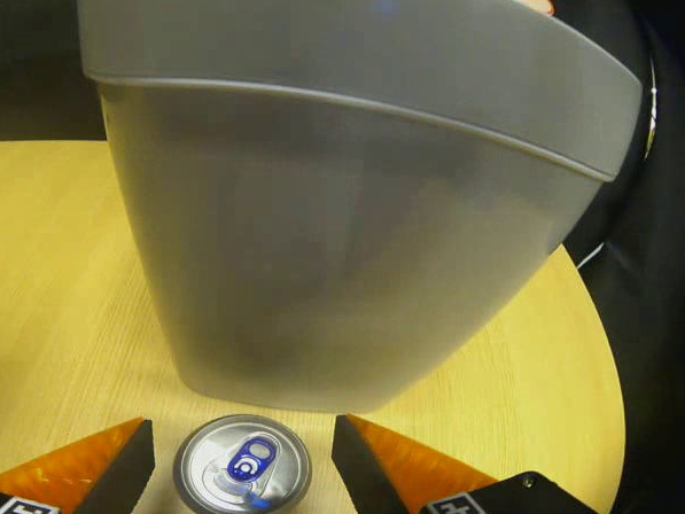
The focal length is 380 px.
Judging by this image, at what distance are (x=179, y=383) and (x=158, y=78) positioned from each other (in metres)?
0.236

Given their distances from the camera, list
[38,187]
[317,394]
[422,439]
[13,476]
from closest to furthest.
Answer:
[13,476] < [317,394] < [422,439] < [38,187]

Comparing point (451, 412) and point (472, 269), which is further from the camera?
point (451, 412)

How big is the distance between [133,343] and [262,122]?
240 mm

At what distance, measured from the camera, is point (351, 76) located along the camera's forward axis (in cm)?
7.7

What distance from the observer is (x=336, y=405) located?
0.768ft

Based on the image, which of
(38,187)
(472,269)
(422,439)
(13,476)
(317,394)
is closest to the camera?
(13,476)

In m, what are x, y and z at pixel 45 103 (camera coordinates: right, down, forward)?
(-0.419, -0.278, 0.366)

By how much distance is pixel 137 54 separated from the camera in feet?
0.213

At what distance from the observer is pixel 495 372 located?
32.6cm

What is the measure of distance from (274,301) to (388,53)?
0.108 metres

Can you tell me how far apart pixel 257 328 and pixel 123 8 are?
0.146 meters

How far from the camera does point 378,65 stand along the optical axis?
0.075 m

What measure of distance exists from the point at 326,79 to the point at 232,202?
1.95 inches

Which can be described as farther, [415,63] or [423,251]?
[423,251]

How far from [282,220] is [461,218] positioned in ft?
0.186

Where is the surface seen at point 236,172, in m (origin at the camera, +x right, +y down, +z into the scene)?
(-0.028, -0.027, 0.096)

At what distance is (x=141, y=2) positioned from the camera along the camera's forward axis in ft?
0.179

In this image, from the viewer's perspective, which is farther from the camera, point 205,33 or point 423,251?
point 423,251

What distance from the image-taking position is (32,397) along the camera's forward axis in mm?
176

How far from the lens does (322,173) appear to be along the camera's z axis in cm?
9.7

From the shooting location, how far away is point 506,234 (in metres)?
0.120

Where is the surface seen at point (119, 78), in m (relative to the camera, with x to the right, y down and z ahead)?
(-0.052, -0.053, 0.069)
